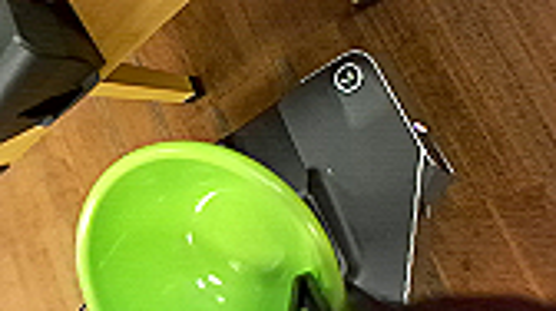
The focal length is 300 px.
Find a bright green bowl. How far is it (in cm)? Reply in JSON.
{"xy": [200, 236], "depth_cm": 16.9}
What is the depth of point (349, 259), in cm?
58.0
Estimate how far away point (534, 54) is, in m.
0.686
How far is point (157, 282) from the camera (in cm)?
15.6
